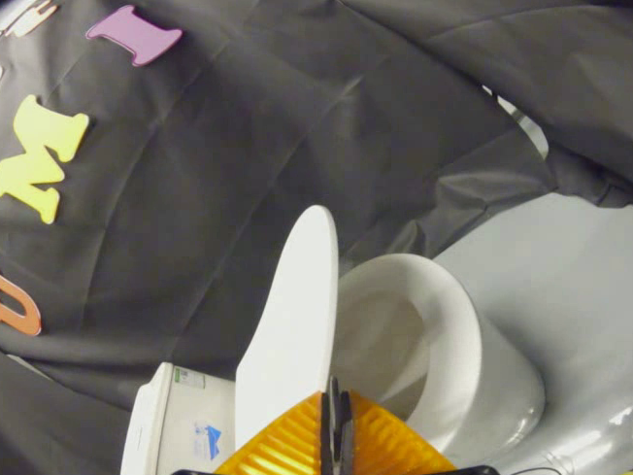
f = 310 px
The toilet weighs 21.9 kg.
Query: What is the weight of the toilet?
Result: 21.9 kg
Query: Please determine how far apart the tank at (169, 434) and the spot at pixel (244, 89) are.
Result: About 37.8 inches.
Query: Taking depth into account, what's the distance between the spot at pixel (225, 250) and the spot at pixel (573, 202)?
Result: About 42.5 inches.
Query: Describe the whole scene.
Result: A white toilet with its lid raised stands in front of a dark sheet, with its tank partly in view. Colourful letter shapes are on the sheet at the left, and the orange ridged fingers of a gripper reach in from the bottom edge.
Query: I'd like the distance from the camera to the tank at (169, 434).
Result: About 15.1 inches.
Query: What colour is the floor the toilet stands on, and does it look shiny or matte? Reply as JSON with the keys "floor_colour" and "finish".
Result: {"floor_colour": "grey", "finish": "shiny"}
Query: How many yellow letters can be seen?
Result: There is one yellow letter.
